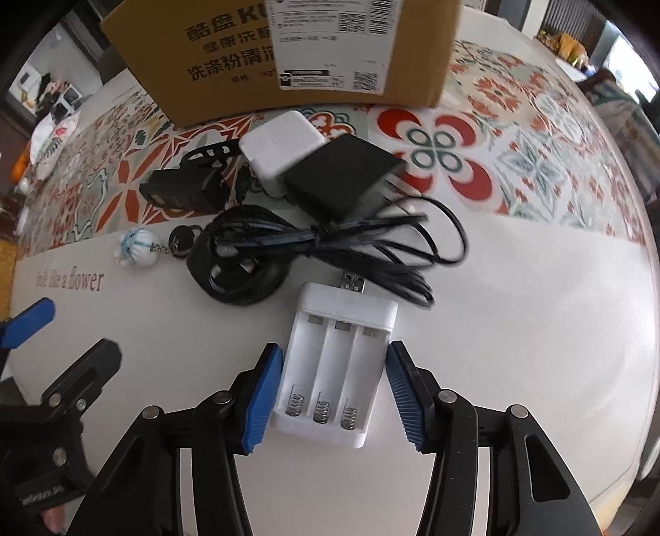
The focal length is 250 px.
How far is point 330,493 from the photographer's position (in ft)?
0.365

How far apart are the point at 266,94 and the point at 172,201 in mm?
105

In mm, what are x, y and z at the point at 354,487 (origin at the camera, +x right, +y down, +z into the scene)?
(12, 116, 111)

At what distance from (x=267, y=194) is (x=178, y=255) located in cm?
7.1

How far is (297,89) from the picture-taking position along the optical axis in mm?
144

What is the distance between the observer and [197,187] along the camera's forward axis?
0.129 m

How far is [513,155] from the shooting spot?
142 mm

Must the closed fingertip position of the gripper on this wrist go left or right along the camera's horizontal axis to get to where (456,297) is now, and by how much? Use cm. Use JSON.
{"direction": "right", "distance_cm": 6.6}

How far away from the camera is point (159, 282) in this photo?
0.149 metres

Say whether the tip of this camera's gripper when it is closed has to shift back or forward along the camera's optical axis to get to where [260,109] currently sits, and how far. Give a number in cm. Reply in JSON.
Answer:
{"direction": "forward", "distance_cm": 3.5}

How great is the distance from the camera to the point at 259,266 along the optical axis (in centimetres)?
11.5

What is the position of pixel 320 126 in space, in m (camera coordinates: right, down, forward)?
(-0.010, -0.115, 0.161)

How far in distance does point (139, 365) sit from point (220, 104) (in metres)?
0.212

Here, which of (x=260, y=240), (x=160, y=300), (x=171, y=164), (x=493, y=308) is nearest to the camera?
(x=260, y=240)

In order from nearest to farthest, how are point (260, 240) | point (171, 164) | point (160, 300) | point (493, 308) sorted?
point (260, 240), point (493, 308), point (160, 300), point (171, 164)

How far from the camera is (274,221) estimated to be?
4.38 inches

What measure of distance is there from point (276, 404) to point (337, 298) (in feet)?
0.193

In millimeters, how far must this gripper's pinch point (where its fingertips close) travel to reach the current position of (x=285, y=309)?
36

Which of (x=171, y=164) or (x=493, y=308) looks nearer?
(x=493, y=308)

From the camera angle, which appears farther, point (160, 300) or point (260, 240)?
point (160, 300)

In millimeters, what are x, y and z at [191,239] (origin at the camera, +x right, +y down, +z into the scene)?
(-92, -29, 144)

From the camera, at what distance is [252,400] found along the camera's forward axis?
0.242 ft

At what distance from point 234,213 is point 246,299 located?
1.78 inches

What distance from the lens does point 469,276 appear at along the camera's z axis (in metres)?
0.129

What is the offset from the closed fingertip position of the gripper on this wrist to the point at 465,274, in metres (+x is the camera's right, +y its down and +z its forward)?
(0.073, -0.042, 0.000)

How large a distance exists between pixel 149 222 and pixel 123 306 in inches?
2.80

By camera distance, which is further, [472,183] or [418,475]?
[472,183]
